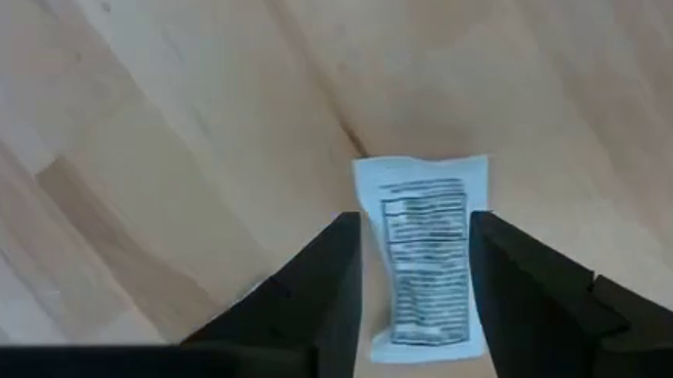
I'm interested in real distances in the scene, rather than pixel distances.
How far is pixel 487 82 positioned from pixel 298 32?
48 millimetres

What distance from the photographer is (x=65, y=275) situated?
161 mm

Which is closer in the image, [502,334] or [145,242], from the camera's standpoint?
[502,334]

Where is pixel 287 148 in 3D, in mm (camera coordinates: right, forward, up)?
(-12, 135, 11)

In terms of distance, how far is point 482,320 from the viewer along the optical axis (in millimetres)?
98

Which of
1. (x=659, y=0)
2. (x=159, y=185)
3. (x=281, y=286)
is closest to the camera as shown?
(x=281, y=286)

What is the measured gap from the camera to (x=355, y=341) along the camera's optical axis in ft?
0.31

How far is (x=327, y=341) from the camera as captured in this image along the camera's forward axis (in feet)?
0.21

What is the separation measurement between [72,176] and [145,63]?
0.04 meters

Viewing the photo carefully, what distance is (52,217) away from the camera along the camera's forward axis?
0.508 ft

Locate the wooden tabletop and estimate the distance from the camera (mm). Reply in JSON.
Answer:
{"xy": [115, 60], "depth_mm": 136}

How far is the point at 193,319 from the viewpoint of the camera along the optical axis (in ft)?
0.52

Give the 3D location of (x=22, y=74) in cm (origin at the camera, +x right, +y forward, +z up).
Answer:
(-8.4, 14.2, 3.1)

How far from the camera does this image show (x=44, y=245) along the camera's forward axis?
0.16 m

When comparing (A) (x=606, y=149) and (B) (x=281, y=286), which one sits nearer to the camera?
(B) (x=281, y=286)

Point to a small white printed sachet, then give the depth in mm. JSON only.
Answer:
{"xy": [422, 254], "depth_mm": 135}

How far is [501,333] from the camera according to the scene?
8.7cm

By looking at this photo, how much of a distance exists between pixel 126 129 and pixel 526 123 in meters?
0.10

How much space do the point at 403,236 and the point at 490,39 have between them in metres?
0.05
